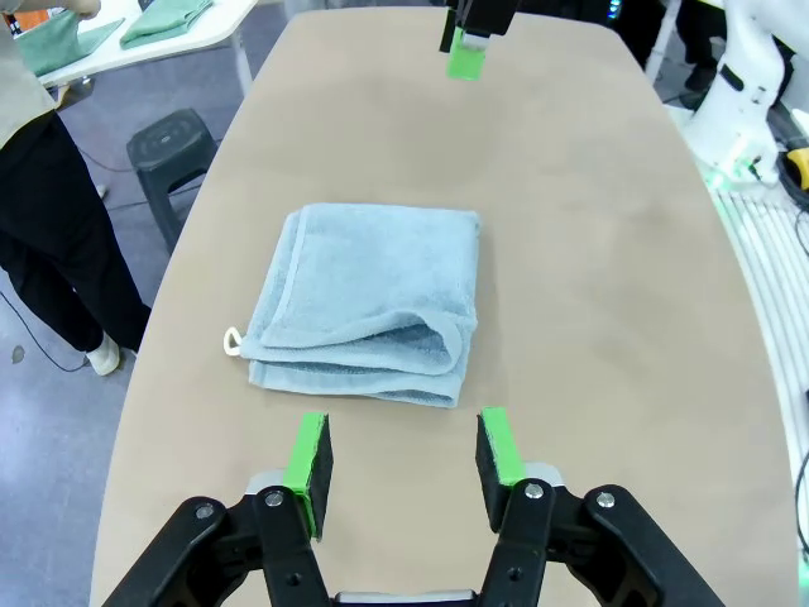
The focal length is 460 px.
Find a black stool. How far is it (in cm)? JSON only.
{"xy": [171, 141], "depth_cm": 124.5}
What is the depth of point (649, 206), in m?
0.45
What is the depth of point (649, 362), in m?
0.35
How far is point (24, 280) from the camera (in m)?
0.91
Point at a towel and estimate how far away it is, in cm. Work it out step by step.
Location: (368, 302)
Opposite edges: (262, 290), (474, 311)
Apparent span = sqrt((474 - 262)^2 + (311 - 290)^2) = 213 px
Real span ≈ 18.4 cm
Distance from the camera = focal length * real span / apparent span = 460 * 18.4 / 213 = 39.7 cm
